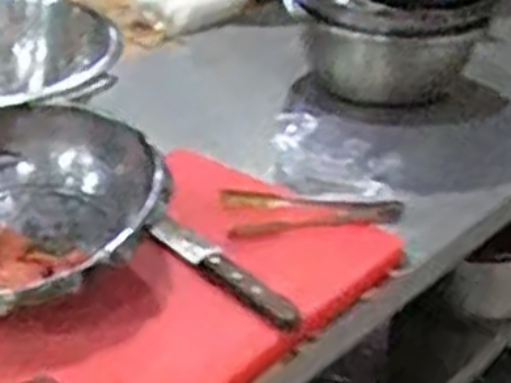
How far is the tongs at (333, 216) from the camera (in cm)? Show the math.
Endpoints: (222, 204), (404, 204)
True span ≈ 19.0 cm
Span in pixels = 404 - 222 = 182 px
Focal length ≈ 970 px
Distance = focal length · true span / span in pixels = 970 · 19.0 / 182 = 101.3 cm
